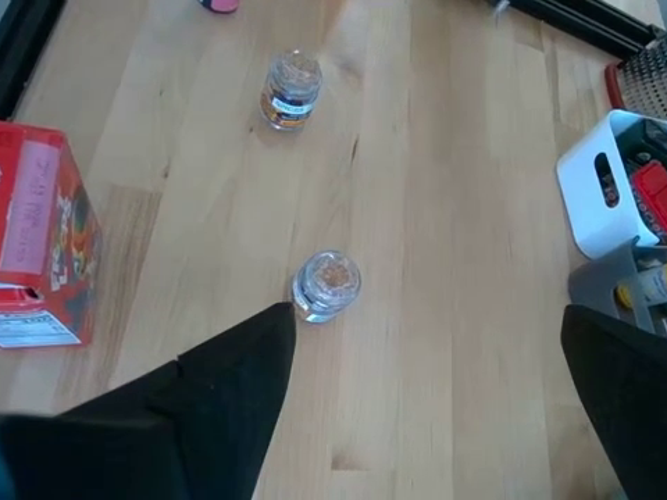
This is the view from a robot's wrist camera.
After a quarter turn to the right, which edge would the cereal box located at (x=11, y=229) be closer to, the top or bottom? top
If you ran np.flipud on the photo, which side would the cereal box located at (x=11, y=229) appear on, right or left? left
